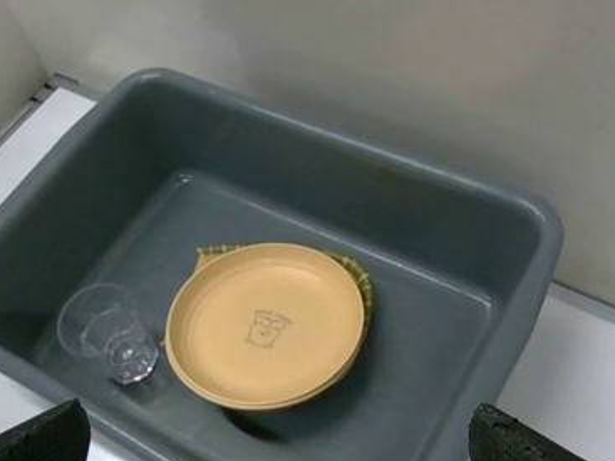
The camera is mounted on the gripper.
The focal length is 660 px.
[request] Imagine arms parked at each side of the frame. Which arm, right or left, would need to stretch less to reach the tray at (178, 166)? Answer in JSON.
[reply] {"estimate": "left"}
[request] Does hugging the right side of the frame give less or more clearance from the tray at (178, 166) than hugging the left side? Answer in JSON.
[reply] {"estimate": "more"}
